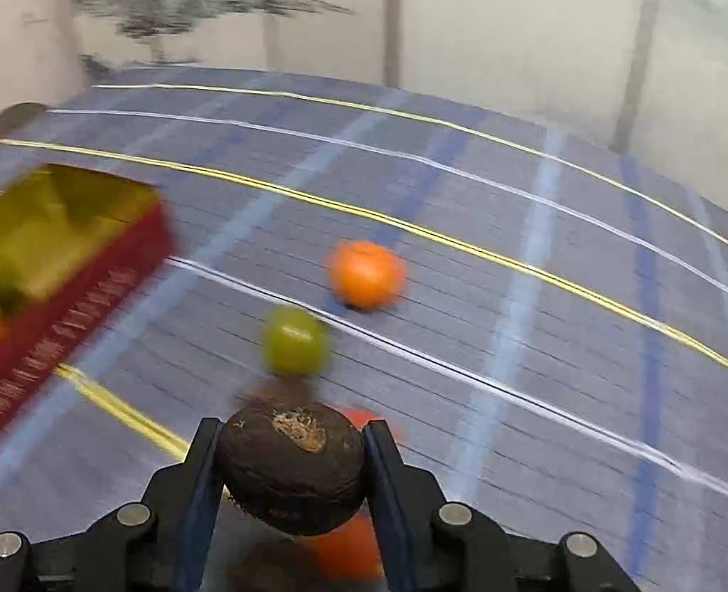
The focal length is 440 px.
For the spot at (215, 260) versus the spot at (603, 172), the deeper object is the spot at (603, 172).
The depth of the spot at (248, 36) is 110.8 centimetres.
The estimated distance from the spot at (352, 272) to the spot at (603, 172) is 36.6 centimetres.
distance from the spot at (390, 165) to the spot at (215, 260) is roughly 19.0 centimetres
The distance from the camera to the spot at (390, 165) is 38.9 centimetres.
Out of the spot at (520, 511) and the spot at (352, 272), the one further from the camera is the spot at (352, 272).
